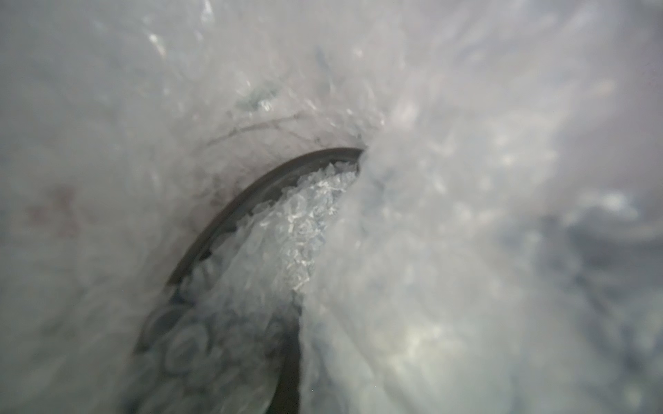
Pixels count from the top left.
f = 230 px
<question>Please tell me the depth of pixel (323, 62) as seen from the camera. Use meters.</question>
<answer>0.088 meters from the camera.</answer>
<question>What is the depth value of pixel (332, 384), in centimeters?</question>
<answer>Around 6.4 centimeters.</answer>
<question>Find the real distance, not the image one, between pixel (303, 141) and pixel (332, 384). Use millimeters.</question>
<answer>I get 73 millimeters.</answer>
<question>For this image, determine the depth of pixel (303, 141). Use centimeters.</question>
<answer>Approximately 8.6 centimeters.</answer>
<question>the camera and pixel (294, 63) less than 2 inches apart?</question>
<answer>nope</answer>
